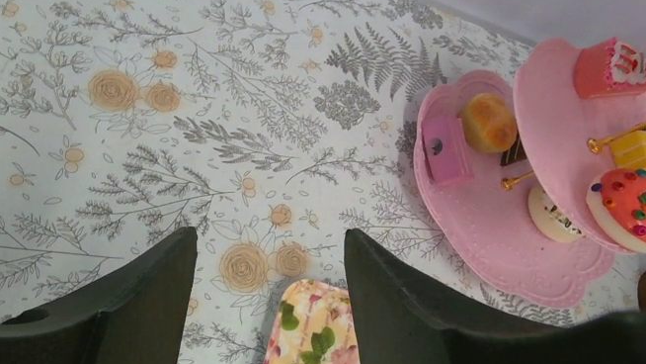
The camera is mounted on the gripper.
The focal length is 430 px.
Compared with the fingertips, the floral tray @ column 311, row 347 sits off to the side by 0.03 m to the right.
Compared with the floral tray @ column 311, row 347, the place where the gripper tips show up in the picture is higher.
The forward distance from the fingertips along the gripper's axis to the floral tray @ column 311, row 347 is 0.03 m.
